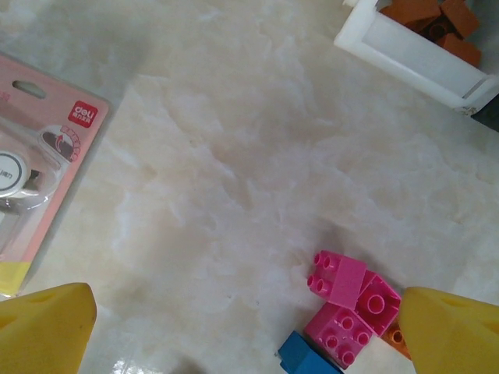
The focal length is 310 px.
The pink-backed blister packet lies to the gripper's left.
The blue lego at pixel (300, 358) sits 5.0 in from the gripper's fingertips.
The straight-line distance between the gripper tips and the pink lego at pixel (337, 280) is 4.8 in.
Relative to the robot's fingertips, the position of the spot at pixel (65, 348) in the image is lower.
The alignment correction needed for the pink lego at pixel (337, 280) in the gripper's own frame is 2.3 in right and 2.6 in down.
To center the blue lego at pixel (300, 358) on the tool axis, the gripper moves 1.3 in right and 4.3 in down.
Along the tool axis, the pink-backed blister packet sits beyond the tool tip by 5.0 in.
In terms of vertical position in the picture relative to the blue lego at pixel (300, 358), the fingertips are further up.
